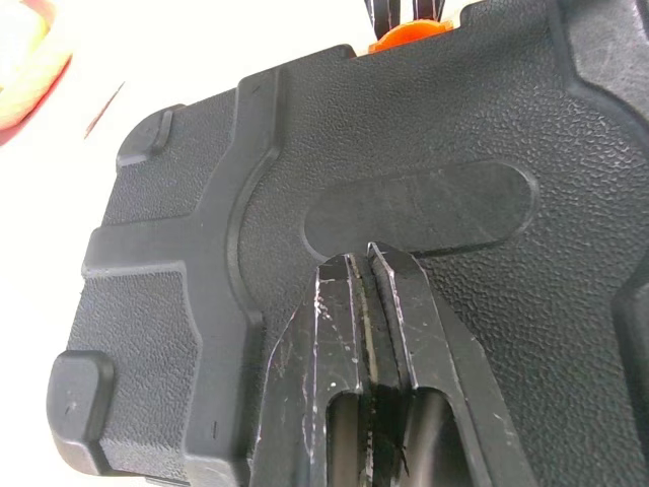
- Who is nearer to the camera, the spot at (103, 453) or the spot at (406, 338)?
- Closer: the spot at (406, 338)
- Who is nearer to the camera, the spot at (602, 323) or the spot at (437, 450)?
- Closer: the spot at (437, 450)
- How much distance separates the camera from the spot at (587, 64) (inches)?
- About 4.3 inches.
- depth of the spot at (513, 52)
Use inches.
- I'd estimate 4.9 inches.
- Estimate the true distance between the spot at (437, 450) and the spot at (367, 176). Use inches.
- About 3.4 inches, straight-line.
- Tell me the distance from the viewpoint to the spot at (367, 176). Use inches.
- The depth is 4.9 inches.
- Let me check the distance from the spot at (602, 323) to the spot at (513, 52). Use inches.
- Straight line: 3.3 inches.
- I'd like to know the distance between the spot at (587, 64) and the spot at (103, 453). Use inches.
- Roughly 7.4 inches.
